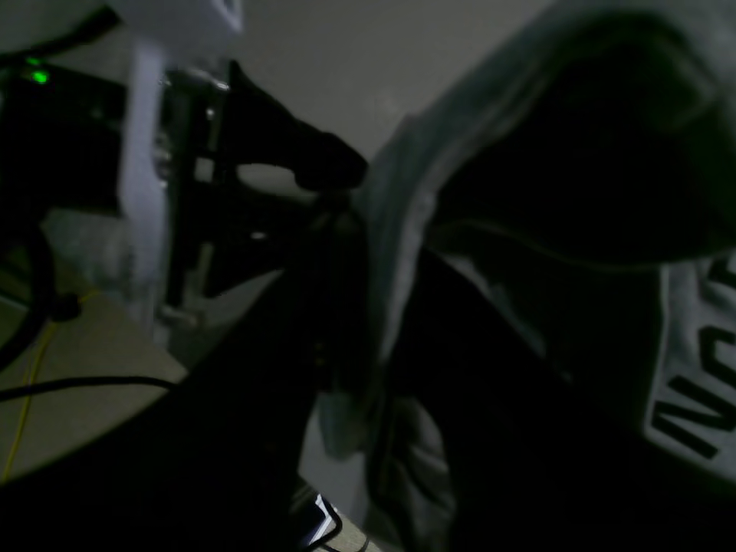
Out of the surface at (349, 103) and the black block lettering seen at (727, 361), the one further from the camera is the surface at (349, 103).
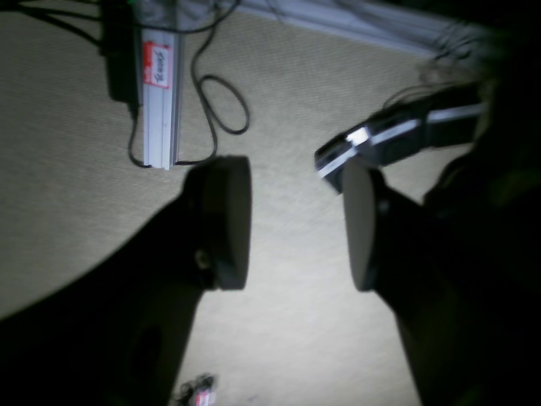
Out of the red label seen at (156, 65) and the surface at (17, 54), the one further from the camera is the surface at (17, 54).
